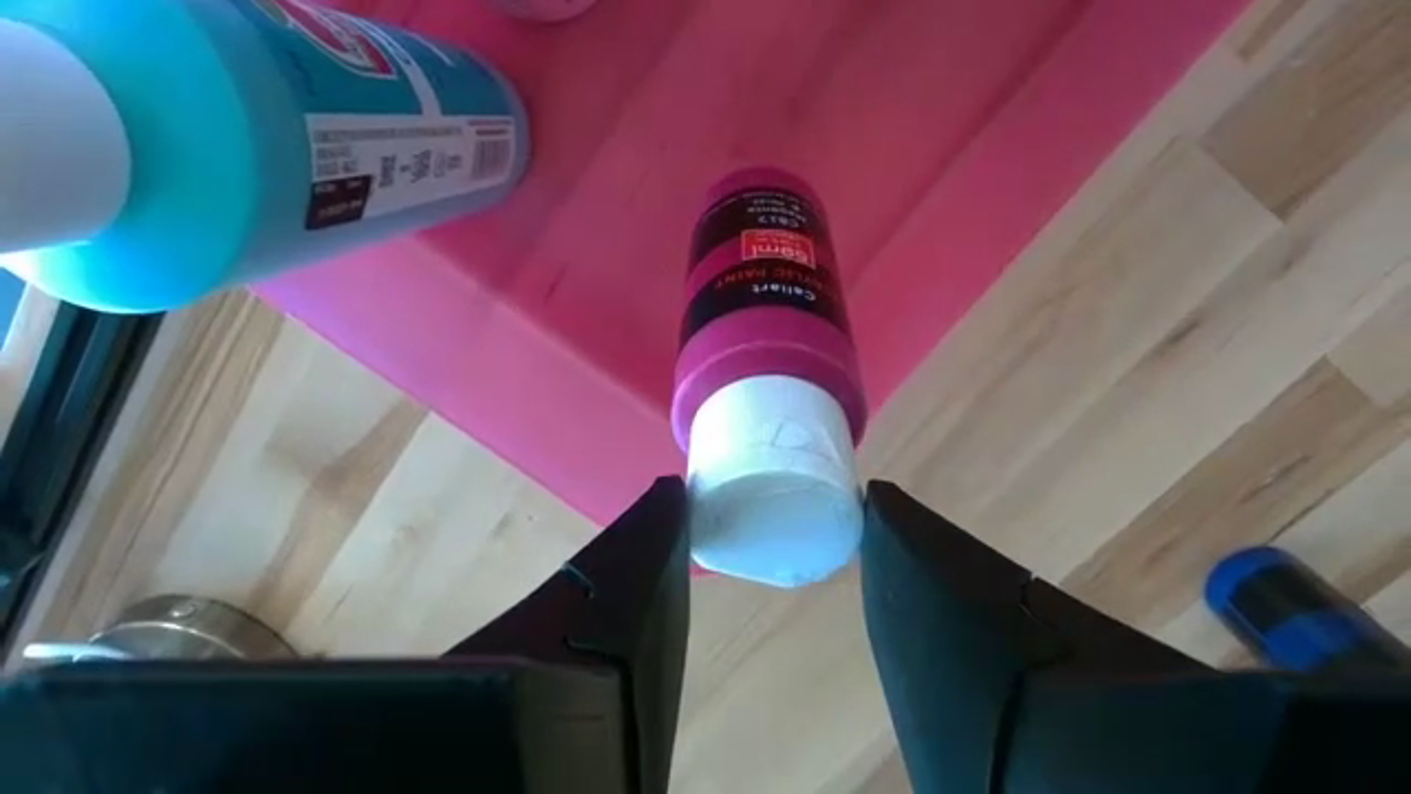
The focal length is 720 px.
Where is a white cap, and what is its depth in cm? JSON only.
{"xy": [772, 470], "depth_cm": 9.6}
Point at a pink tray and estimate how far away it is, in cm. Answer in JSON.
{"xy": [949, 109], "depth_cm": 20.9}
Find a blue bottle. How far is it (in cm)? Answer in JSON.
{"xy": [243, 135], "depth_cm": 9.4}
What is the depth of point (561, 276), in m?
0.235
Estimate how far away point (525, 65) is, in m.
0.214
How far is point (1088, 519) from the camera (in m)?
0.252
